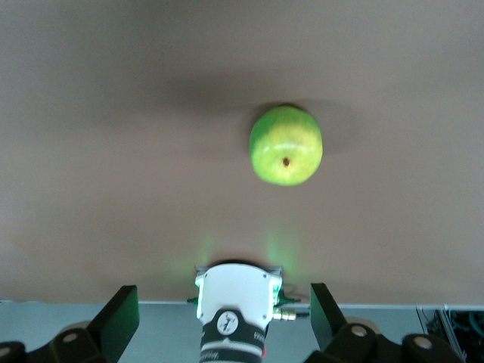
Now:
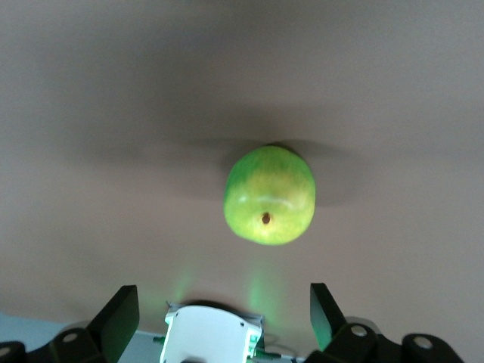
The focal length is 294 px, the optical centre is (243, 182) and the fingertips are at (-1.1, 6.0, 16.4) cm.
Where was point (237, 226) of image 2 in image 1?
[263, 171]
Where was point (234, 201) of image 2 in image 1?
[260, 151]
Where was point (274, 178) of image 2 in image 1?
[290, 128]
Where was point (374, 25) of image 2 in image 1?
out of view
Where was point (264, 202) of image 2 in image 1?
[283, 148]
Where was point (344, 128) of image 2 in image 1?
[340, 84]
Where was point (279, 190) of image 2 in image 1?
[295, 136]
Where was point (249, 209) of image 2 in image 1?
[273, 156]
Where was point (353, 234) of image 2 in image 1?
[354, 176]
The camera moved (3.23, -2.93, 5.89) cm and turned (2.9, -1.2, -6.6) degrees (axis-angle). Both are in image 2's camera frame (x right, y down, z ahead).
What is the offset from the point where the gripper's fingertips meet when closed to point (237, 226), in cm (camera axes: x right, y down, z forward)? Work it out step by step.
In image 1: (263, 171)
Lens distortion: small
With the camera's turn undone = (263, 171) rotated by (-2.9, 1.2, 6.6) degrees = (269, 189)
Parallax in y = 189 − 226 = -37 px
Pixels from centre = 189 − 182 = 7 px
Depth = (focal length × move down − pixels from centre × move ahead) / parallax = (294 × (-2.93) − 7 × 5.89) / (-37) = (-861.42 − 41.23) / (-37) = -902.65 / (-37) = 24.4 cm
Right of the camera = (x − centre x) × depth / focal length = (237 − 243) × 24.4 / 294 = -0.5 cm
Down from the camera = (y − centre y) × depth / focal length = (226 − 182) × 24.4 / 294 = 3.7 cm
From the fingertips = (right, down, depth) − fingertips = (-0.5, 3.7, 24.4) − (-1.1, 6.0, 16.4) = (0.6, -2.3, 8.0) cm
Between the fingers? no
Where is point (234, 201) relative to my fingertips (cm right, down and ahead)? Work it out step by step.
In image 1: (260, 151)
Lens distortion: small
With the camera's turn undone = (260, 151) rotated by (-2.9, 1.2, 6.6) degrees = (269, 168)
Parallax in x = 269 − 234 = 35 px
Pixels from centre = 269 − 243 = 26 px
Depth = (focal length × move right − pixels from centre × move ahead) / parallax = (294 × 3.23 − 26 × 5.89) / 35 = (949.62 − 153.14) / 35 = 796.48 / 35 = 22.8 cm
Right of the camera = (x − centre x) × depth / focal length = (234 − 243) × 22.8 / 294 = -0.7 cm
Down from the camera = (y − centre y) × depth / focal length = (201 − 182) × 22.8 / 294 = 1.5 cm
From the fingertips = (right, down, depth) − fingertips = (-0.7, 1.5, 22.8) − (-1.1, 6.0, 16.4) = (0.4, -4.5, 6.4) cm
Between the fingers? no
